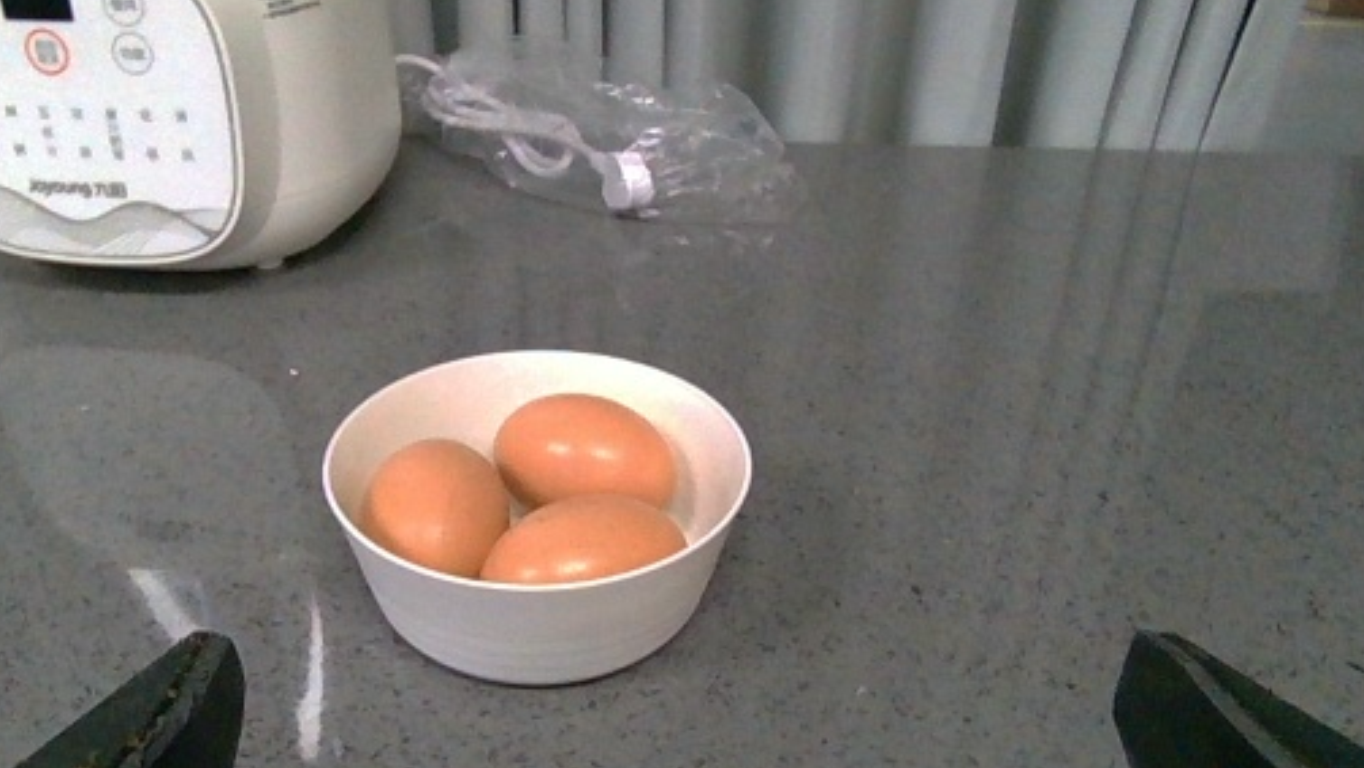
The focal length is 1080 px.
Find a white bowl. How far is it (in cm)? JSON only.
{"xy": [489, 630], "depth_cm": 26.7}
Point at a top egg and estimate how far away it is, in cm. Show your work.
Location: (565, 446)
Edge pixels: (494, 447), (670, 451)
Size in the image = √((670 - 494)² + (451 - 447)²) = 176 px
Real size ≈ 5.4 cm
Distance = focal length × real size / size in the image = 1080 × 5.4 / 176 = 33.1 cm
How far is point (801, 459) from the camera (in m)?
0.386
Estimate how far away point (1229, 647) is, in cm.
30.3
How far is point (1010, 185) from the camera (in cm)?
65.0
